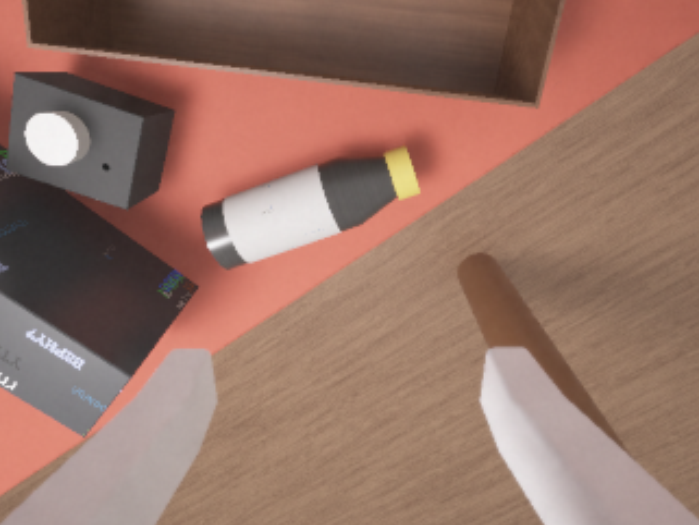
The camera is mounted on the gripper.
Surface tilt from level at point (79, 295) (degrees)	90
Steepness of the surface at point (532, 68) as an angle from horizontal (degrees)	90
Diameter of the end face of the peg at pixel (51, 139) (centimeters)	2.7
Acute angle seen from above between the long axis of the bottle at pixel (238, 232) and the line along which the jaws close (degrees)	20
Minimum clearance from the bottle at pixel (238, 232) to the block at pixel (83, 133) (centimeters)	3.6
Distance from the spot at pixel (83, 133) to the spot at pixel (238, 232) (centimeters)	9.6
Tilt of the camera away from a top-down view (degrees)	21
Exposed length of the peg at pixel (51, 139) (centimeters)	1.3
